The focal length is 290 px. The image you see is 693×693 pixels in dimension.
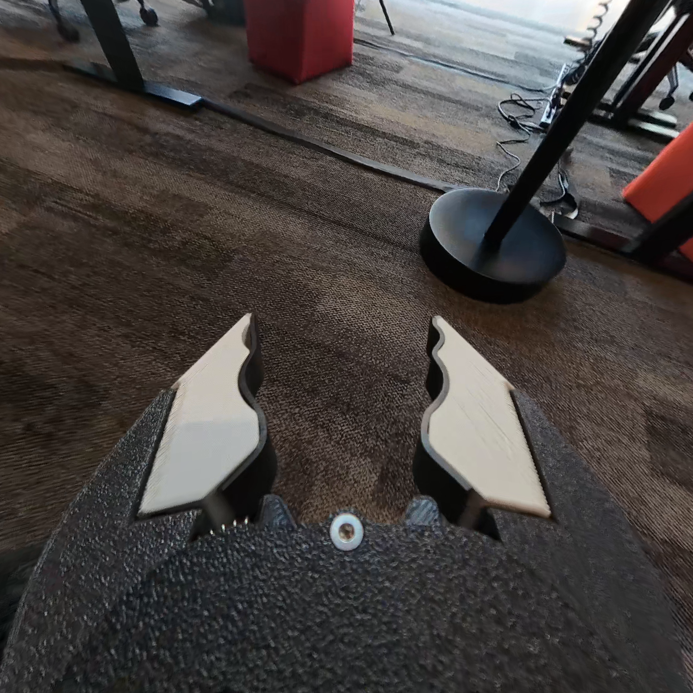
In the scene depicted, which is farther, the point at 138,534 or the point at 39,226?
the point at 39,226

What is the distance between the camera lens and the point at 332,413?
558 mm

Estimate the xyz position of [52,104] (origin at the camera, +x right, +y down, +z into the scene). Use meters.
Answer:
(-0.996, -0.818, 0.984)

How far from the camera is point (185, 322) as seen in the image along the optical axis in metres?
0.624

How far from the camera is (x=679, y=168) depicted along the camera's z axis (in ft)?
2.933

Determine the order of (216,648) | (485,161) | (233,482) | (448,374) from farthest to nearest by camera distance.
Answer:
(485,161)
(448,374)
(233,482)
(216,648)

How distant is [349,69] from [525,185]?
4.216 ft

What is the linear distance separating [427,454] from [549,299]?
0.887 meters

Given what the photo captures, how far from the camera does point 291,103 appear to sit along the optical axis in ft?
3.829

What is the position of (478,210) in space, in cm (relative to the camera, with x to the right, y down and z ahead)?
(37.1, -38.3, 81.8)

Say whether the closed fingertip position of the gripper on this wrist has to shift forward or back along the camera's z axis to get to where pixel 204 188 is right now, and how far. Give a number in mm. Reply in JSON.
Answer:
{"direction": "forward", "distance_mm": 698}

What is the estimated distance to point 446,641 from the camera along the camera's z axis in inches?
1.59

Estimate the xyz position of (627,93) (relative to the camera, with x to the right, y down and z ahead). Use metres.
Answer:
(1.283, -1.156, 1.329)

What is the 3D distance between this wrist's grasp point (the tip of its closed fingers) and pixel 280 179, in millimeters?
935

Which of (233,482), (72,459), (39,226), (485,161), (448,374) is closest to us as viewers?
(233,482)

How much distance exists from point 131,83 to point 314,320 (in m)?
1.205

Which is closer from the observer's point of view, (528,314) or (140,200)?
(528,314)

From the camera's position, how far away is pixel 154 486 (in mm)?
63

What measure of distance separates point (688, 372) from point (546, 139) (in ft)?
2.128

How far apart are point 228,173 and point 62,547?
107.0 centimetres

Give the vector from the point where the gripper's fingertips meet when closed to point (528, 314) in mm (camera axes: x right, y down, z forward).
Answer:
(463, -68, 588)

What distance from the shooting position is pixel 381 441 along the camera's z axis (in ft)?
1.778

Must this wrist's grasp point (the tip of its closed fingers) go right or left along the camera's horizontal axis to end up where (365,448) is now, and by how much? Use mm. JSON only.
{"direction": "right", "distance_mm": 35}

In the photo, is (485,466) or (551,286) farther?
(551,286)

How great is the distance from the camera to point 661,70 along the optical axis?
1.221m

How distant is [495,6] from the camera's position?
237.0cm

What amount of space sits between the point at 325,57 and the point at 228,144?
71.7 centimetres
